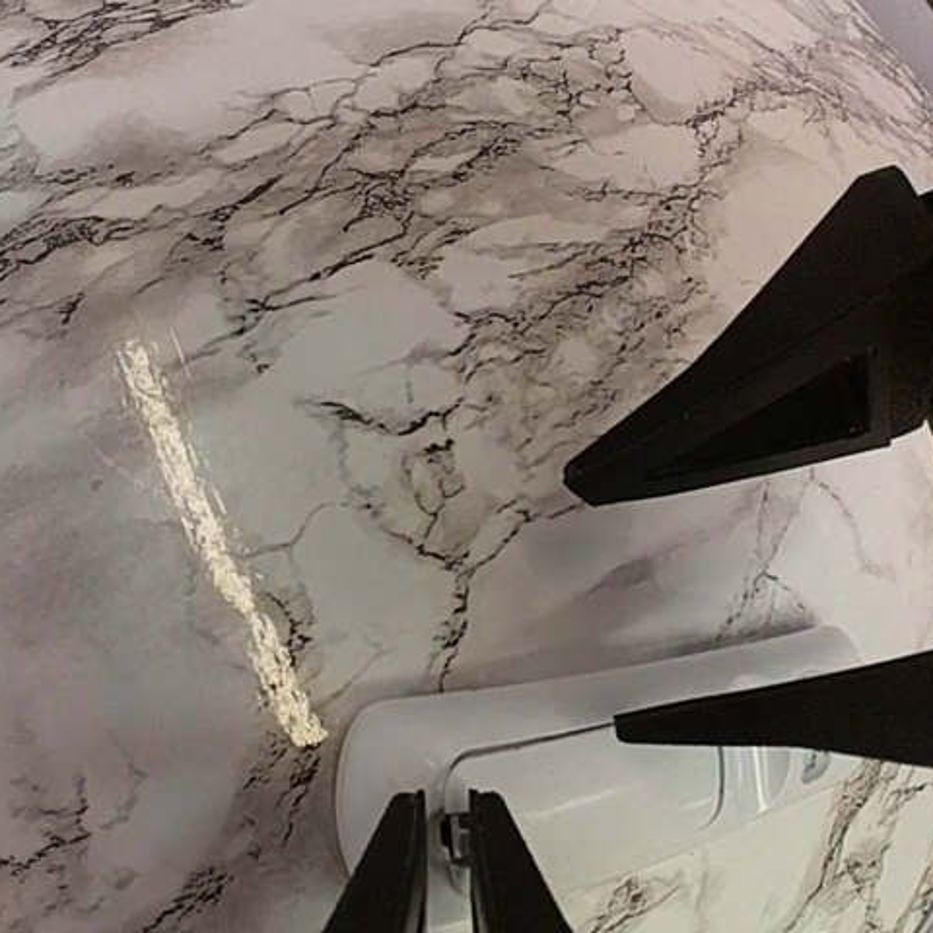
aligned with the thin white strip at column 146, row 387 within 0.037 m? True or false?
False

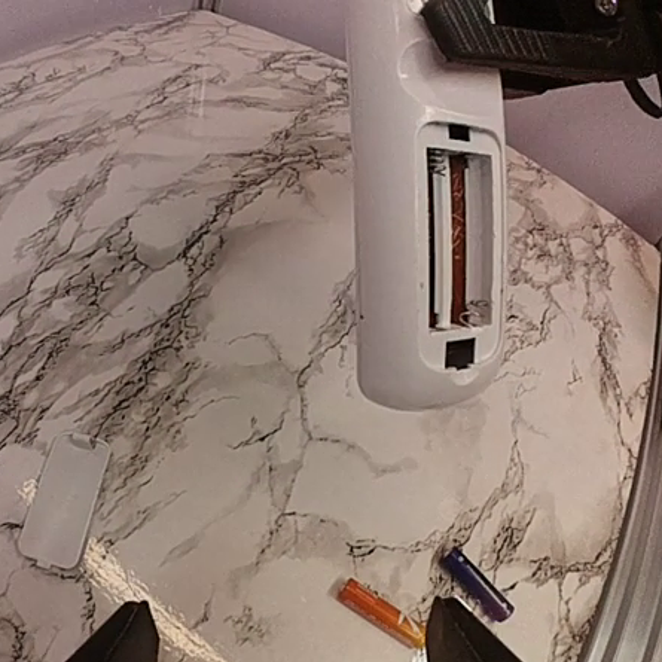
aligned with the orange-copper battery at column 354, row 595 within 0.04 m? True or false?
False

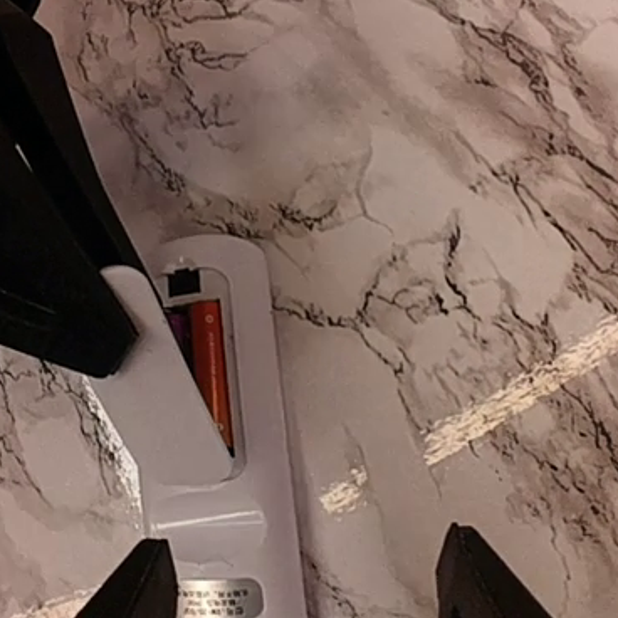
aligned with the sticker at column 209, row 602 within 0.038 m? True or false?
False

